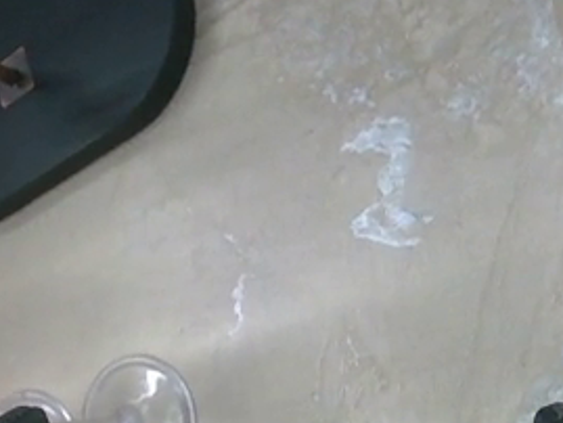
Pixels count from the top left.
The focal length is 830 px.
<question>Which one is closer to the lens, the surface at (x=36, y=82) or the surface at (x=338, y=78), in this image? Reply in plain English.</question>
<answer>Depth-wise, of the surface at (x=36, y=82) and the surface at (x=338, y=78), the nearer is the surface at (x=338, y=78).</answer>
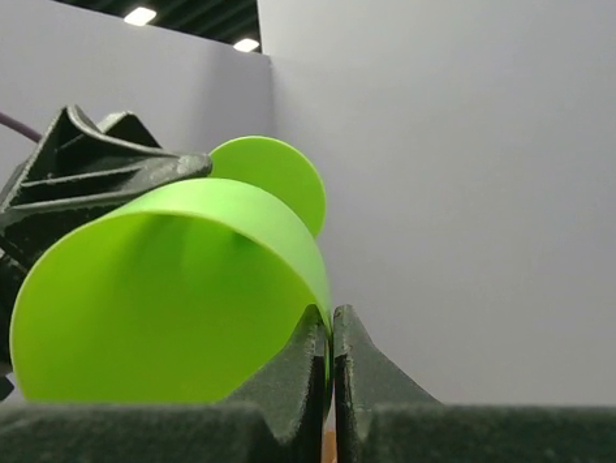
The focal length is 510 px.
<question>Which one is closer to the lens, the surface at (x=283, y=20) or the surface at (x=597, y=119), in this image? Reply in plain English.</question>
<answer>Depth-wise, of the surface at (x=283, y=20) and the surface at (x=597, y=119), the nearer is the surface at (x=597, y=119).</answer>
